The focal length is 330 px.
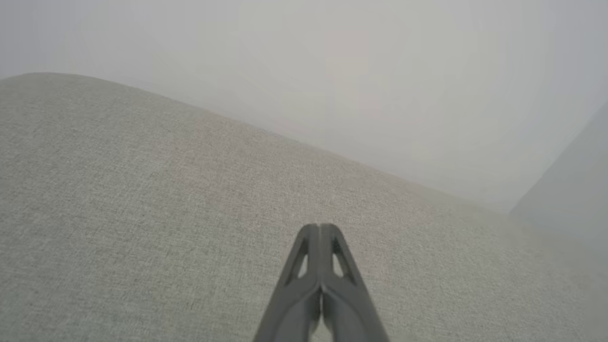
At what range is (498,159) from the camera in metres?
0.686

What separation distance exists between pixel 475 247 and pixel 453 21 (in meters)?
0.409

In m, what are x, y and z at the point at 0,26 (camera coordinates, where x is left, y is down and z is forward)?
(0.506, -0.243, 0.581)

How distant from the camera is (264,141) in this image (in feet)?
1.388

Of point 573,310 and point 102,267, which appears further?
point 573,310

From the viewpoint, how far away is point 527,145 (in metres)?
0.670

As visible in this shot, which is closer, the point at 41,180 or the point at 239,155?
the point at 41,180

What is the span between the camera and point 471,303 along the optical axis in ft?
0.896

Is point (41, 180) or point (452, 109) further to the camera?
point (452, 109)

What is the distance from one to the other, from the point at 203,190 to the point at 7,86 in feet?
0.852

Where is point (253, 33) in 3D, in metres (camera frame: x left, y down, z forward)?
(0.080, -0.231, 0.580)

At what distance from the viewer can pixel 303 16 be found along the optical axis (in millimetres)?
567

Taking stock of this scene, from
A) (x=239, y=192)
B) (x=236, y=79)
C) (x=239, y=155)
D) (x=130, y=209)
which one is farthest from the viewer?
(x=236, y=79)

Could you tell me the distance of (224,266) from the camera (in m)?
0.229

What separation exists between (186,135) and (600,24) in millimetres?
728

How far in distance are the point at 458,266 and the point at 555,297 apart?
0.129 m

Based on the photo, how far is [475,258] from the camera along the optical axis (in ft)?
1.095

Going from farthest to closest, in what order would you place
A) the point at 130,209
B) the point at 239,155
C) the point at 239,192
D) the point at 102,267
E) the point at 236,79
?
the point at 236,79 → the point at 239,155 → the point at 239,192 → the point at 130,209 → the point at 102,267

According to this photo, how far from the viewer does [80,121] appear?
0.332 meters

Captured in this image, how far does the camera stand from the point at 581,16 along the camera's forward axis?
0.556 m

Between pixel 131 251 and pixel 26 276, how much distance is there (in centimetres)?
5.5

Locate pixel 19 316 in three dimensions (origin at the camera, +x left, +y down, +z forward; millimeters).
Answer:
(146, 75, 167)

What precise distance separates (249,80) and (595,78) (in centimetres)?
66.8
